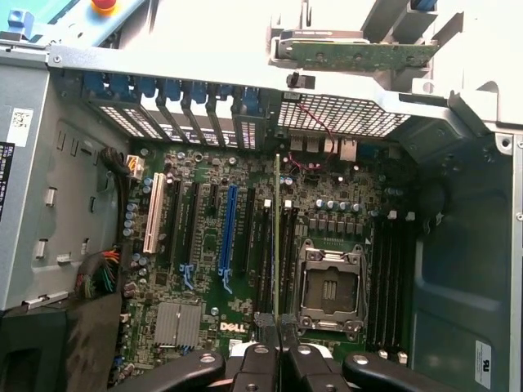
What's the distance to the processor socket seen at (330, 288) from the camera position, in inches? Approx. 13.7 in
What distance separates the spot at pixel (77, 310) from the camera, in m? Approx. 0.243 m
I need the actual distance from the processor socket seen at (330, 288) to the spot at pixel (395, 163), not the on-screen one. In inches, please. Approx. 6.3 in
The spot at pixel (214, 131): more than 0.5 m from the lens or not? No
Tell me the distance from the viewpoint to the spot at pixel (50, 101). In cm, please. Approx. 22.5 cm
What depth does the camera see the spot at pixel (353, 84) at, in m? Approx. 0.219 m
